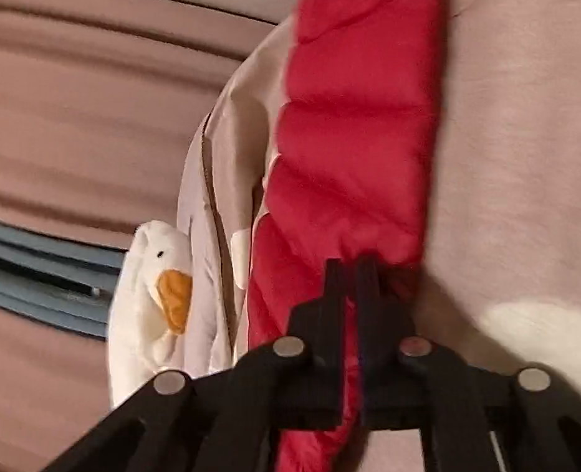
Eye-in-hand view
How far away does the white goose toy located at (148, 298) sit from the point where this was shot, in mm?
692 millimeters.

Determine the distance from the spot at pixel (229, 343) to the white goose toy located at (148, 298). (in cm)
35.3 centimeters.

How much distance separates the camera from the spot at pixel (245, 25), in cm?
114.3 centimeters.

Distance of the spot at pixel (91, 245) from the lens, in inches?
47.0 inches.

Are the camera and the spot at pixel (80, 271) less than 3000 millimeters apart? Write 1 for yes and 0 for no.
1

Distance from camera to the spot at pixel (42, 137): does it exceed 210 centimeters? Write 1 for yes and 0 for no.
0

